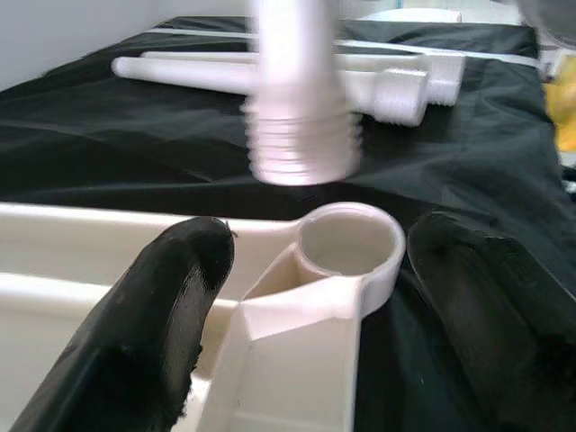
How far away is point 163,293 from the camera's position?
0.211 ft

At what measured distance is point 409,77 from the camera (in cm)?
31.4

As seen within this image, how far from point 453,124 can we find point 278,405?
0.903 feet

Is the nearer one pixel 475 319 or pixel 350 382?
pixel 475 319

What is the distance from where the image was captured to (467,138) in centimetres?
29.4

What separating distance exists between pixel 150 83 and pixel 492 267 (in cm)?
45.3

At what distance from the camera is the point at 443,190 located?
24.0 cm

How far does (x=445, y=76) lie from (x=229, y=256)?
1.038 feet

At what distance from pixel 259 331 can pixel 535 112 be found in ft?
1.071

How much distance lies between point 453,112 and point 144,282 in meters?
0.337

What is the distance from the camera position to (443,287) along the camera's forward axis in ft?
0.275

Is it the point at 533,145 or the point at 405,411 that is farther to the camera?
the point at 533,145

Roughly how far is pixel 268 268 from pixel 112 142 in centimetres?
23.9

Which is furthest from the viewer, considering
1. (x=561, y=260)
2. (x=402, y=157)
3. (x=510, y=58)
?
(x=510, y=58)

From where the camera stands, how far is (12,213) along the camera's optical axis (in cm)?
23.5

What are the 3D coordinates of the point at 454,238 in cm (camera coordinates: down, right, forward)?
(0.5, 3.6, 7.9)

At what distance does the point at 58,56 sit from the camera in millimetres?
528

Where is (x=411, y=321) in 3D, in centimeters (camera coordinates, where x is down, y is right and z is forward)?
(5.2, 5.9, 17.6)

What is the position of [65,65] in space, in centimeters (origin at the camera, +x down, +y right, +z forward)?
(-20.6, -30.9, 49.1)

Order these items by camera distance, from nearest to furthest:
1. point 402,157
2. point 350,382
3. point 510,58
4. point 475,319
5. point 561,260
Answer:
point 475,319
point 350,382
point 561,260
point 402,157
point 510,58

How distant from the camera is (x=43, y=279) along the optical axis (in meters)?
0.192

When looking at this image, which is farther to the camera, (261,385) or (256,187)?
(256,187)

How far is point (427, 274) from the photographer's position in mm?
92
